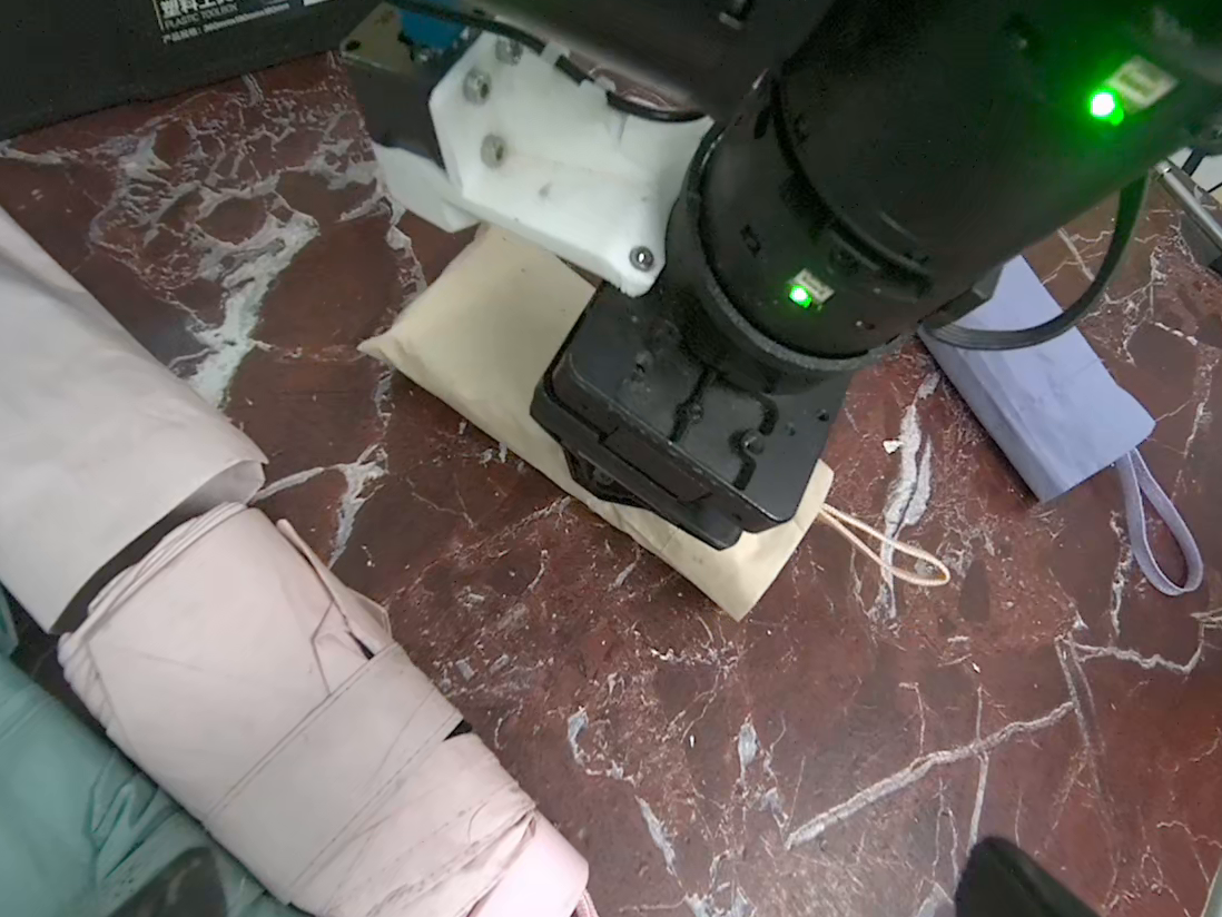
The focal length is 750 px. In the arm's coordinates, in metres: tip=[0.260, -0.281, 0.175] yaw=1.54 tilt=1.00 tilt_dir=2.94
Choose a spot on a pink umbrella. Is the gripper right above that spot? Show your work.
Pink umbrella: at (314, 743)
Going straight down, the gripper lands at: (472, 880)
Error right in the picture ≈ -0.046 m
Error up in the picture ≈ 0.031 m
Picture right, in the arm's axes = (cos(yaw), sin(yaw)) = (cos(1.54), sin(1.54)) = (0.031, 1.000)
Picture up, in the arm's axes = (-sin(yaw), cos(yaw)) = (-1.000, 0.031)
Move = error right × picture right + error up × picture up = -0.046 × (0.031, 1.000) + 0.031 × (-1.000, 0.031) = (-0.032, -0.045) m
New position = tip + move = (0.260, -0.281) + (-0.032, -0.045) = (0.228, -0.326) m
Length of the move = √((-0.032)² + (-0.045)²) = 0.055 m
Lined up (within 0.02 m)? 0.055 ≥ 0.02, so no
